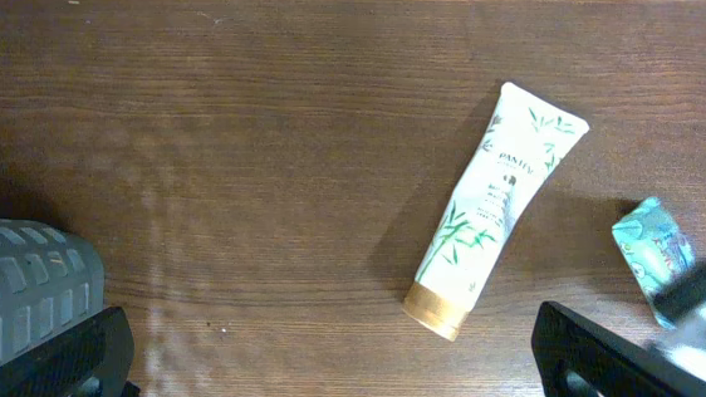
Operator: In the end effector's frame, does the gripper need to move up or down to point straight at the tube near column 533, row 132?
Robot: down
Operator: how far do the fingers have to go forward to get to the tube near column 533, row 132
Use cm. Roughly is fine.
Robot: 25 cm
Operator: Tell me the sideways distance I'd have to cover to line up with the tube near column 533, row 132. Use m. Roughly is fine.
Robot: 0.16 m right
